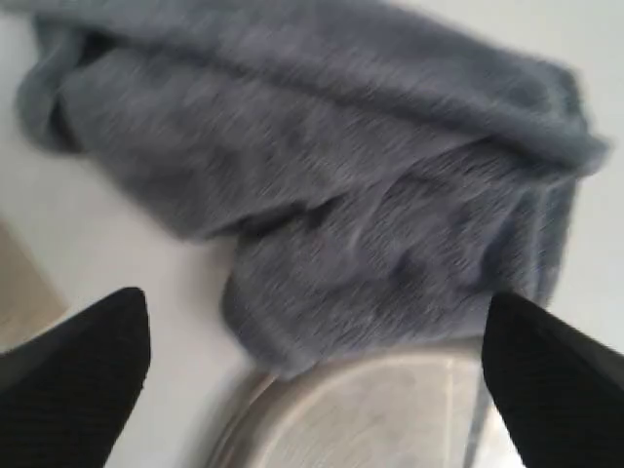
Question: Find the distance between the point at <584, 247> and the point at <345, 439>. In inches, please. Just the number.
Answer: 6.8

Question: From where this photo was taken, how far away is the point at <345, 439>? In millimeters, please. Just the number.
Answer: 260

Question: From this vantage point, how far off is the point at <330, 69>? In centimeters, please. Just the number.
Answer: 19.0

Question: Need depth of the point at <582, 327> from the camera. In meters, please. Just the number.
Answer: 0.270

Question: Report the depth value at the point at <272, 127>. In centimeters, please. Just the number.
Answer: 20.6

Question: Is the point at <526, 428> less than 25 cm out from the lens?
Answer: Yep.

